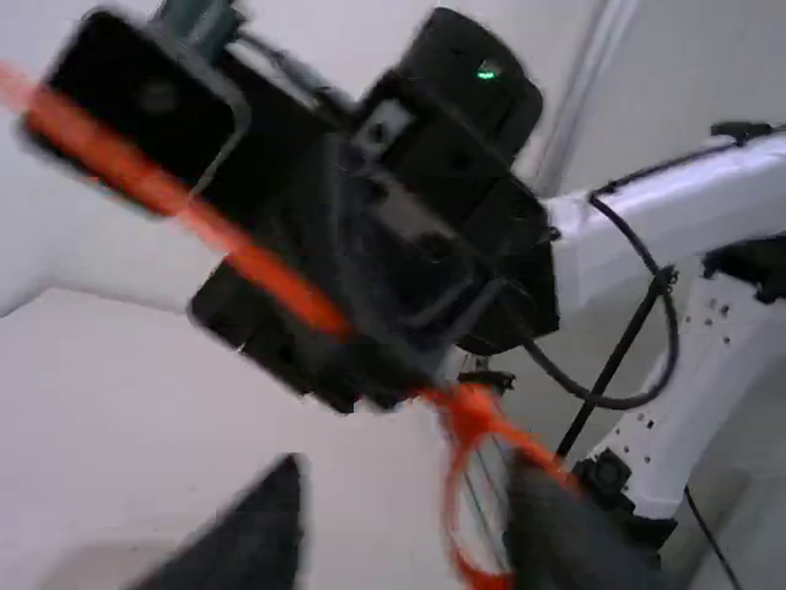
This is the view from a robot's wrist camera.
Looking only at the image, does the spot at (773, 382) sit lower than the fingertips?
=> no
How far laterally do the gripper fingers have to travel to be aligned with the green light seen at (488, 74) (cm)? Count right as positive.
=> 3.7
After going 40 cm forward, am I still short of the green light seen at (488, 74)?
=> no
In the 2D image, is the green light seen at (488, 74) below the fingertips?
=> no
